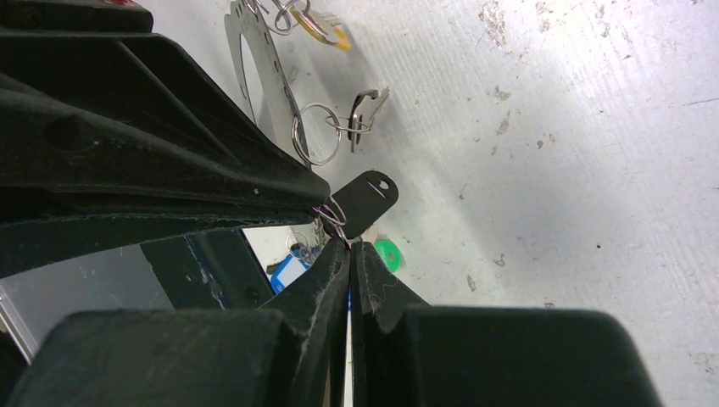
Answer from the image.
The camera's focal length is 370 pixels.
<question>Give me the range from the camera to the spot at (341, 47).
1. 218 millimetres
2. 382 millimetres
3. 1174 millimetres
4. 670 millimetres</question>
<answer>1</answer>
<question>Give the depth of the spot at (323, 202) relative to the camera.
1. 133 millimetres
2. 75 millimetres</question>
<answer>1</answer>
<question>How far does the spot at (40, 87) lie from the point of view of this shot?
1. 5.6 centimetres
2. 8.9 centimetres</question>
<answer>2</answer>
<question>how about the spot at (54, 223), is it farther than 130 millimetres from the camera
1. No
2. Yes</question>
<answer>1</answer>
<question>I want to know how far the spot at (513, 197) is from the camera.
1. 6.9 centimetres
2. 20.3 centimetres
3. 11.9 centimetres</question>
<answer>2</answer>
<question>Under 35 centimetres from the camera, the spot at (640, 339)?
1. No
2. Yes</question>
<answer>2</answer>
